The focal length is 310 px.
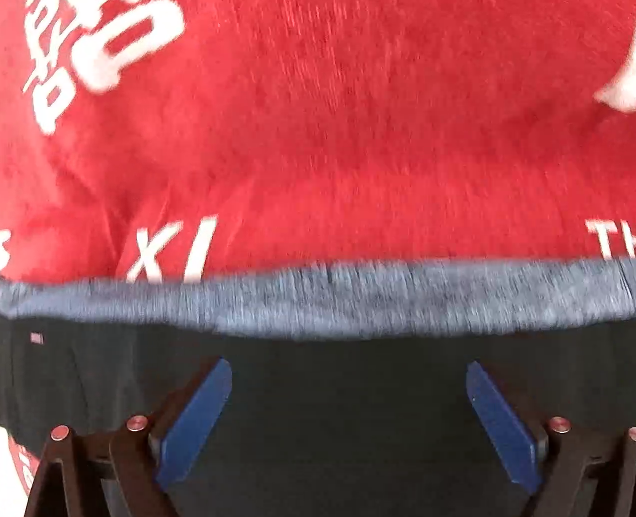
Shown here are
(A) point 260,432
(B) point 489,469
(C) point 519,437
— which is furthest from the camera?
(A) point 260,432

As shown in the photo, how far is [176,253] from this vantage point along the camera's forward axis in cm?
18.7

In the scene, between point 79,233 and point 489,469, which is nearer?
point 489,469

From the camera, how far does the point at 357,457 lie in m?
0.12

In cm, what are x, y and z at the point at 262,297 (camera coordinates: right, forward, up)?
(-2.9, 16.2, -2.1)

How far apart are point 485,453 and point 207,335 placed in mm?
156

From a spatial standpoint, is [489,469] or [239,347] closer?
[489,469]

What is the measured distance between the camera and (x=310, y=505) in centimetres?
11.1

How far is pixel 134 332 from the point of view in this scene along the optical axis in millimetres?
173

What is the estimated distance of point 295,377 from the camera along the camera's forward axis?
14.1 cm

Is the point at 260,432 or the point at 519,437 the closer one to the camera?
the point at 519,437

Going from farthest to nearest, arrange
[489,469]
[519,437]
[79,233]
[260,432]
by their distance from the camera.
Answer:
[79,233] > [260,432] > [489,469] > [519,437]

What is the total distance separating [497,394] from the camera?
7.6cm

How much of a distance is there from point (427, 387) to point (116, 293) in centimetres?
21.0

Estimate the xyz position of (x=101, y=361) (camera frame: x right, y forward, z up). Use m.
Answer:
(-0.154, 0.169, -0.069)

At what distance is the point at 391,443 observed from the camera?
0.12 meters

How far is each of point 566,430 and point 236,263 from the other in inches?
6.75

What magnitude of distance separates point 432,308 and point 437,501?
0.314 ft

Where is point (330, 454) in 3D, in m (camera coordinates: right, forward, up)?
(0.004, 0.121, -0.090)

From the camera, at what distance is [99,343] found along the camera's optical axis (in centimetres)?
17.6

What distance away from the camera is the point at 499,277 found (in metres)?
0.14

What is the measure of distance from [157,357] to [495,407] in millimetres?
175

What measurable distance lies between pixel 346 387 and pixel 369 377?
0.038 feet
